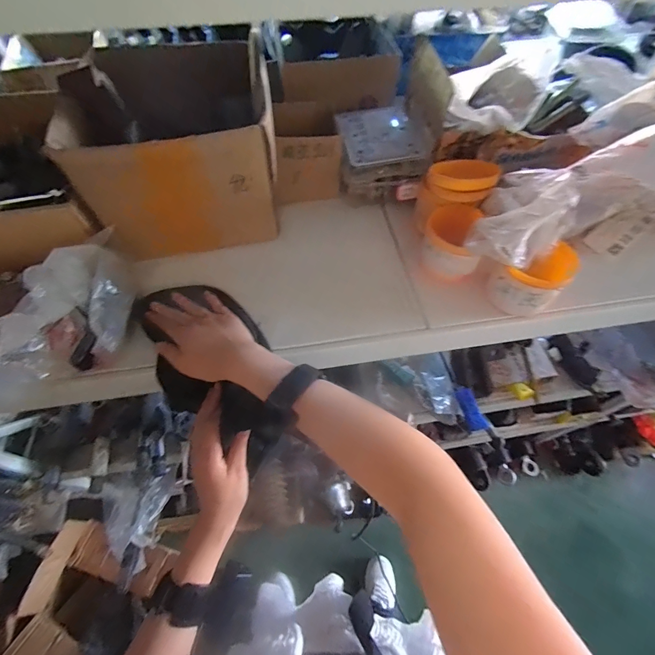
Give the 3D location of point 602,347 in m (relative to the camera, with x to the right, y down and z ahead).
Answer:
(0.611, 0.043, 0.770)

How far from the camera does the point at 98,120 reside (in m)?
0.418

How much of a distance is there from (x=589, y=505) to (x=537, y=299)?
1.312 metres

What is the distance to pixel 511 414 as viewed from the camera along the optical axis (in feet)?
3.290

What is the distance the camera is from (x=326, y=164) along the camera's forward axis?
51.0 cm

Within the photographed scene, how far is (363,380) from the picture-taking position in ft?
2.442

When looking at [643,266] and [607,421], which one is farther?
[607,421]

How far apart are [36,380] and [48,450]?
0.423 metres

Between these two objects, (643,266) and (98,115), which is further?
(643,266)

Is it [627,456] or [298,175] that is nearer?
[298,175]

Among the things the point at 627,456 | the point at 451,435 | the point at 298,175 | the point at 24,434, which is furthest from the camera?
the point at 627,456

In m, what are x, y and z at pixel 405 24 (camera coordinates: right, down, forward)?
(0.147, -0.569, 0.650)

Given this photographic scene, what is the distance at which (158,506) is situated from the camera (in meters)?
0.784

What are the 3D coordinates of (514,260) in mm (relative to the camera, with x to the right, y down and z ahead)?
(199, -71, 368)

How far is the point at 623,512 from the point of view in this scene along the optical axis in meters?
1.236

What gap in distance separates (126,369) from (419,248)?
1.291ft

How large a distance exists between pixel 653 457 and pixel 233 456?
1.745 meters

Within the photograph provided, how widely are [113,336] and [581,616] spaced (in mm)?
1649

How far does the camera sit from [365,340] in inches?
17.47

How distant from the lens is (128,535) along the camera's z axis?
2.374ft

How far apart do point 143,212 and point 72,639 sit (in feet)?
3.923

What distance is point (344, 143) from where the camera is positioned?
0.507 meters

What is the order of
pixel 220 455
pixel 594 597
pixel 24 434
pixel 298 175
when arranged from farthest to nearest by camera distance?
pixel 594 597 > pixel 24 434 > pixel 298 175 > pixel 220 455
